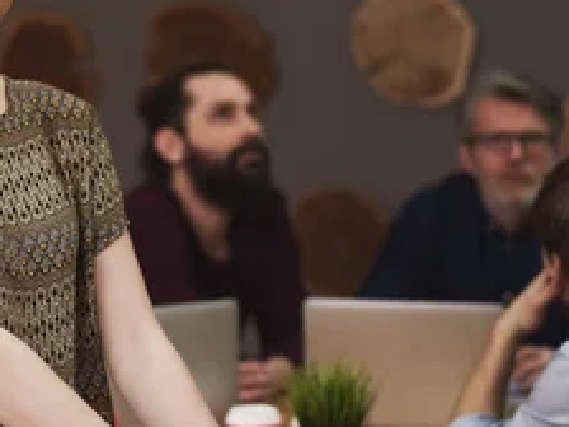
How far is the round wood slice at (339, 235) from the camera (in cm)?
449.8
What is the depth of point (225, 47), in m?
4.62
